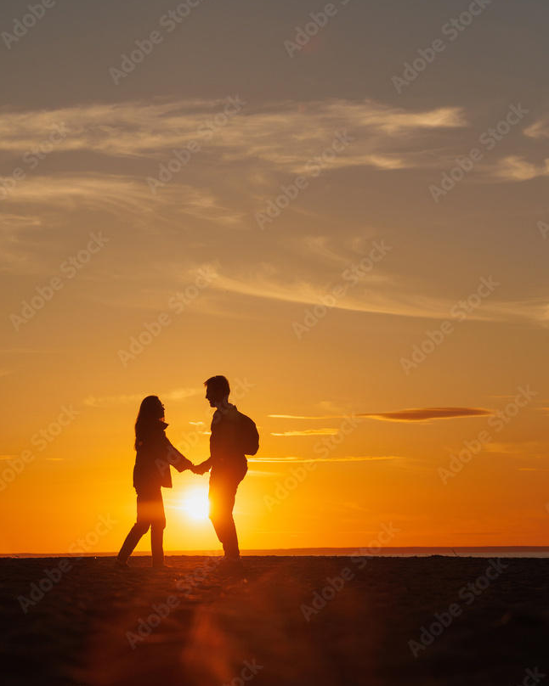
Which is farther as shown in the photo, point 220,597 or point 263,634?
point 220,597

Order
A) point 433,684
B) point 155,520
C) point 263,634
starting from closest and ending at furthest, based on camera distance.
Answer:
point 433,684
point 263,634
point 155,520

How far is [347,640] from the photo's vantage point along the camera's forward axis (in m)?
7.24

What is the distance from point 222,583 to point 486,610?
331cm

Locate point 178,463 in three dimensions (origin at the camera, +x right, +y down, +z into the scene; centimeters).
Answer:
(-139, 174, 1243)

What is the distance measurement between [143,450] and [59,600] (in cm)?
448

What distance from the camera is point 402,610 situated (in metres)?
8.22

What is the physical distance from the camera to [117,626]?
24.1 feet

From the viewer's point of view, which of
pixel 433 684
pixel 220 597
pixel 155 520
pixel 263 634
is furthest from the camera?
pixel 155 520

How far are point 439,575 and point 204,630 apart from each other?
4.64 meters

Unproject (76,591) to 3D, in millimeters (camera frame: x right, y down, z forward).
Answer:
(-1984, 2490, 8690)

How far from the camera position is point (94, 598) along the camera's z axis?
840 cm

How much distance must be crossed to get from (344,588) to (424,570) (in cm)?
242

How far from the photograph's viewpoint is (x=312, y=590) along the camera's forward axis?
9.59 metres

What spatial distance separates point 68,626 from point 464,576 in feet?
18.5

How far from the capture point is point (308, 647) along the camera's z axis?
7.18 metres

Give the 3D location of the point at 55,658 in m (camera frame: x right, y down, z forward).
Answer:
(-1.61, 2.32, 6.40)

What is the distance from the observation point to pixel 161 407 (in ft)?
41.3

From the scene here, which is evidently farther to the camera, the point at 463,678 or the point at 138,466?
the point at 138,466

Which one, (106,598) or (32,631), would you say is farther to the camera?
(106,598)

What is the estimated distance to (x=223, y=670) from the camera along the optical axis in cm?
641

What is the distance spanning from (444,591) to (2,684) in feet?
16.6

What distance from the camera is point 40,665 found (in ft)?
20.5
